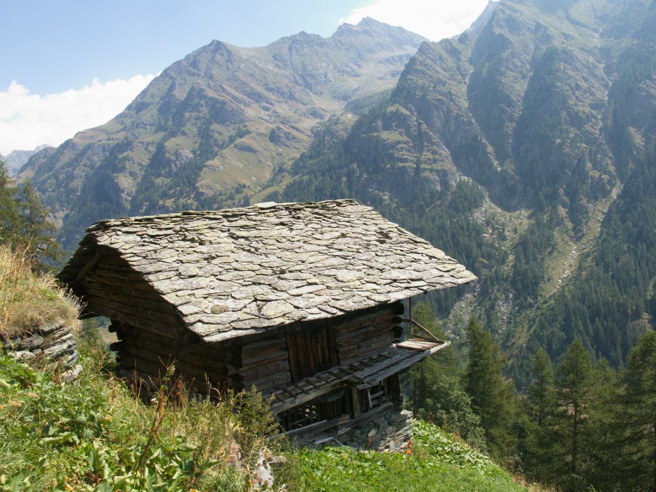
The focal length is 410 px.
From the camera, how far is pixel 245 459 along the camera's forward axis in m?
5.84

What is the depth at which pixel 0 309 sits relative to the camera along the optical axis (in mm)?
7082

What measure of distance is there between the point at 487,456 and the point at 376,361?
286 inches

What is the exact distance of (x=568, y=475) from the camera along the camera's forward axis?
3022 centimetres

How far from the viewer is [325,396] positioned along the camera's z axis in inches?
450

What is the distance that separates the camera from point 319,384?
10.4 m

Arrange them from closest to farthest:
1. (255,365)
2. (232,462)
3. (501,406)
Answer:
(232,462)
(255,365)
(501,406)

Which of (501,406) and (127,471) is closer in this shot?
(127,471)

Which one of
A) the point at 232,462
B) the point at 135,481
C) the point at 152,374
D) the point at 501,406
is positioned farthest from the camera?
the point at 501,406

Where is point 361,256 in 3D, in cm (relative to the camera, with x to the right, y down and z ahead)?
(97, 31, 1186)

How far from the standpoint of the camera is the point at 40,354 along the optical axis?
725cm

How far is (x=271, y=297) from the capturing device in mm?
9039

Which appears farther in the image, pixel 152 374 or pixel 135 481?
pixel 152 374

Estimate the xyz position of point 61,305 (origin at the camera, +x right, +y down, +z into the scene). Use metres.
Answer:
(-5.35, 1.20, 8.26)

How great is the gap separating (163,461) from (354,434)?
8.37 m

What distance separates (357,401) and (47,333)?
8.05 metres

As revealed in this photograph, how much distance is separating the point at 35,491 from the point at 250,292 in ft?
18.3

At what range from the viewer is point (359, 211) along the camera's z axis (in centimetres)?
1502

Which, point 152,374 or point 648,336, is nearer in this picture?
point 152,374

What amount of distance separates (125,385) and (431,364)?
32.8 m

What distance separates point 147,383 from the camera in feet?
38.7

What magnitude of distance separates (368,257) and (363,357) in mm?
3012

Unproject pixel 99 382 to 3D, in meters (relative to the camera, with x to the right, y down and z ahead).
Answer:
(-3.97, 2.38, 7.14)
